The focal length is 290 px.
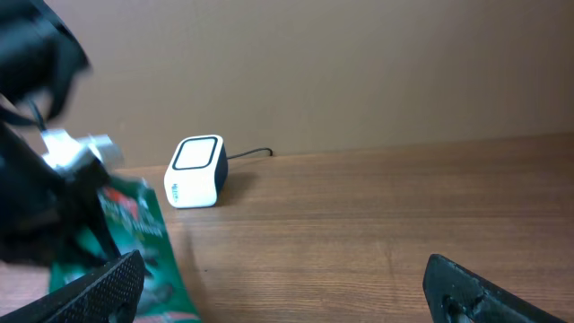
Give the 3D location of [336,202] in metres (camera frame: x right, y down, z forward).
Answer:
(0.082, 0.065, 0.454)

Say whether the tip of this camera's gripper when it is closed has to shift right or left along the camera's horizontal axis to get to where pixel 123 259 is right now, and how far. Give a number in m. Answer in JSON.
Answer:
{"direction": "left", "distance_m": 0.047}

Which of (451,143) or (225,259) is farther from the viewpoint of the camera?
(451,143)

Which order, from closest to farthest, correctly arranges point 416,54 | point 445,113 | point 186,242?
point 186,242 → point 416,54 → point 445,113

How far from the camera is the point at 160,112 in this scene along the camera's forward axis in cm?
62.9

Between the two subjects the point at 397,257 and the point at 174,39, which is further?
the point at 174,39

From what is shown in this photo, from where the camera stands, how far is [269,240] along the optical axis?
1.290 ft

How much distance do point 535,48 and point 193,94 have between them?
0.64 m

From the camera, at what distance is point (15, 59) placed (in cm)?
18.1

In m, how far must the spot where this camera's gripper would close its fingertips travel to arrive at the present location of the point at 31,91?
0.21

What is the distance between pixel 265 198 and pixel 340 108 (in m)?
0.24

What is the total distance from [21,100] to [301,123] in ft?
1.53

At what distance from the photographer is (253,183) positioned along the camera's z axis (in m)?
0.55

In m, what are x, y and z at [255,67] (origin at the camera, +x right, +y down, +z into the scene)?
(-0.057, -0.180, 0.567)

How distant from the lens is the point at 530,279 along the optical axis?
28.9cm

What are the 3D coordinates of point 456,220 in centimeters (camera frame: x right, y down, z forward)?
(22.8, 7.9, 38.2)

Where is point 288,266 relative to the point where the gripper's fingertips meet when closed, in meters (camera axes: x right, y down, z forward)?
(0.005, 0.092, 0.253)

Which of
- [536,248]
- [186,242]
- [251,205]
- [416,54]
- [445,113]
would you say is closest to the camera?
[536,248]

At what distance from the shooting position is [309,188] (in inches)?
19.73

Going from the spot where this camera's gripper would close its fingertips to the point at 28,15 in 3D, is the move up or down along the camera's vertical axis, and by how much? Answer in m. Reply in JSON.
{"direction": "up", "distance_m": 0.127}

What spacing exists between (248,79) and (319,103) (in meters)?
0.15

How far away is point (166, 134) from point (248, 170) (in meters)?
0.21

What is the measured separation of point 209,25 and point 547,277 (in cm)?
60.1

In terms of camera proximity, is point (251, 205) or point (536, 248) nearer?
point (536, 248)

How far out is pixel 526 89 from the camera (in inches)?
20.92

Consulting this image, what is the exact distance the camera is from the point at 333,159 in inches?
23.41

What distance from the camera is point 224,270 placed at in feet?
1.16
